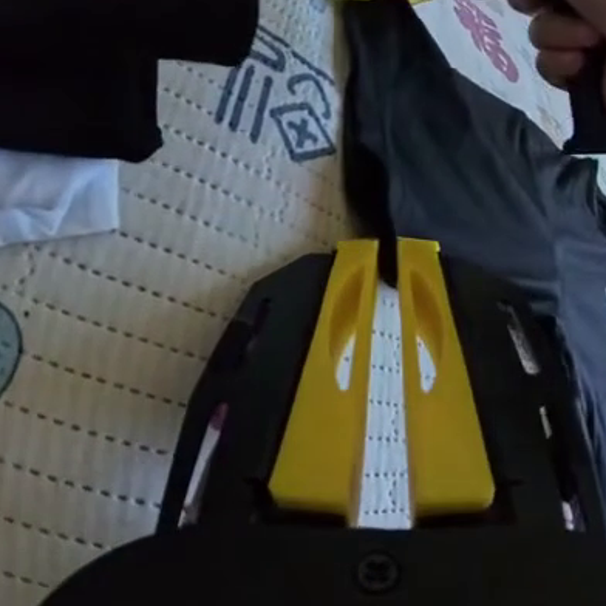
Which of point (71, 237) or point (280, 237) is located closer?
point (71, 237)

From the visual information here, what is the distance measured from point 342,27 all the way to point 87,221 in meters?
0.198

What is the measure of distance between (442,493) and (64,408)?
94 millimetres

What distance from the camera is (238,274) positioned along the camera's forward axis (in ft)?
0.487

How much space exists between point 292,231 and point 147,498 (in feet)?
0.345

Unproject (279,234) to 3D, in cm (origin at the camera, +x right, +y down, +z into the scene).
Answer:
(-0.9, -2.5, 16.3)

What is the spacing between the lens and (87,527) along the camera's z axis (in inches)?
3.97

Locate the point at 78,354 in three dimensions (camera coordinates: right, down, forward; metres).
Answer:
(-0.061, 0.015, 0.113)

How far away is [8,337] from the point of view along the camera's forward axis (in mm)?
103

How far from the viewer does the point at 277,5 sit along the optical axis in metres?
0.197

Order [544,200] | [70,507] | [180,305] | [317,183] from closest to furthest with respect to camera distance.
[70,507]
[180,305]
[317,183]
[544,200]

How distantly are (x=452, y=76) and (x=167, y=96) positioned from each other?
0.635 ft

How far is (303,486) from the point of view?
69mm

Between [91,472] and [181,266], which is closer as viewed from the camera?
[91,472]

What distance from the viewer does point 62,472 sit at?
0.102m

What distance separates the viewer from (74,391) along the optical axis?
110 millimetres

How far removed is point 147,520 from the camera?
0.110m

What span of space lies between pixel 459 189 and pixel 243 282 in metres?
0.162

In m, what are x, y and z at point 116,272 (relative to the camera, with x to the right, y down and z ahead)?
(-0.055, -0.007, 0.125)

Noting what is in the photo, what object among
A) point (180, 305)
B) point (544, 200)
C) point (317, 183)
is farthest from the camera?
point (544, 200)

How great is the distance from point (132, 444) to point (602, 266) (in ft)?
1.467

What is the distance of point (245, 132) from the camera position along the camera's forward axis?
0.543ft

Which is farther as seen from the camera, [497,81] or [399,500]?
[497,81]
